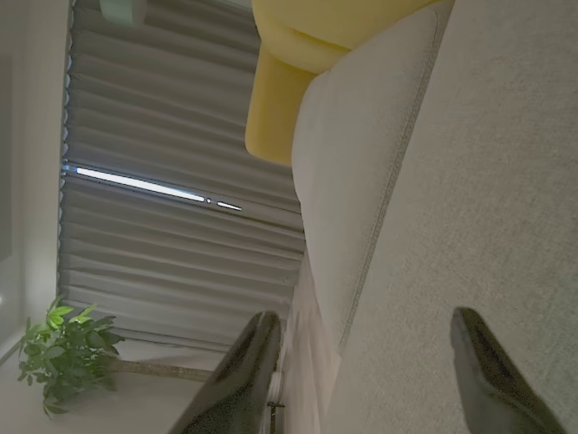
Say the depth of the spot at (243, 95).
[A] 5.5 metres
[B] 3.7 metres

B

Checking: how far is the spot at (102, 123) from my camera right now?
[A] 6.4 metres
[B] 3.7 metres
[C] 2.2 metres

B

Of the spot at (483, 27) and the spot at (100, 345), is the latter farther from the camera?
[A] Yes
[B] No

A

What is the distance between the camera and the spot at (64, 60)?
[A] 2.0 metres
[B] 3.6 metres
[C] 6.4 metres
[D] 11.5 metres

B

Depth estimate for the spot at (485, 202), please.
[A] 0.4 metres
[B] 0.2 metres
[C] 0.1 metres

B

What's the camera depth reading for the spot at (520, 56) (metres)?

0.2 metres

